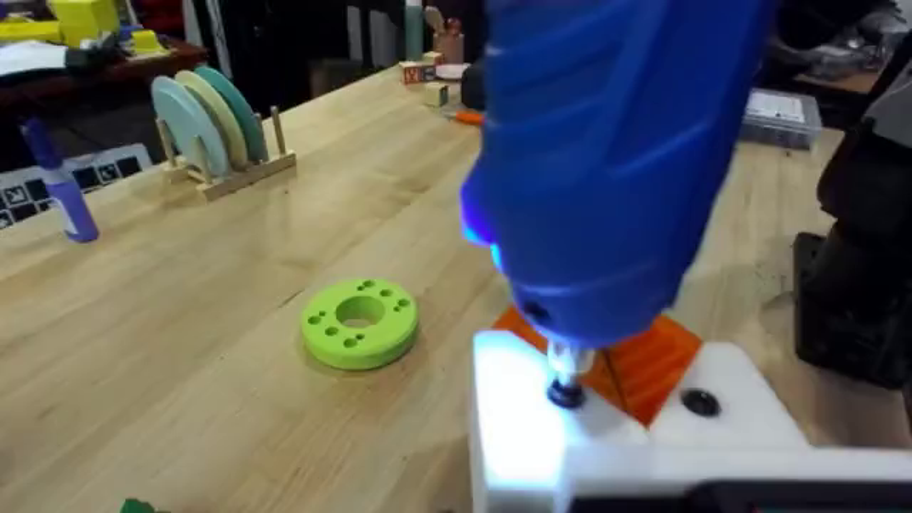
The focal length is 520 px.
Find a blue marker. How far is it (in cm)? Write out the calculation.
Pixel: (80, 228)
Edge pixels: (31, 118), (86, 240)
Size in pixels = √((86 − 31)² + (240 − 118)²) = 134 px
Physical size ≈ 11.6 cm
Depth = focal length × physical size / size in pixels = 520 × 11.6 / 134 = 45.0 cm
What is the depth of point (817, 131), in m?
0.720
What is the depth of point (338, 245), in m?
0.506
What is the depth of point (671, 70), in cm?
9.5
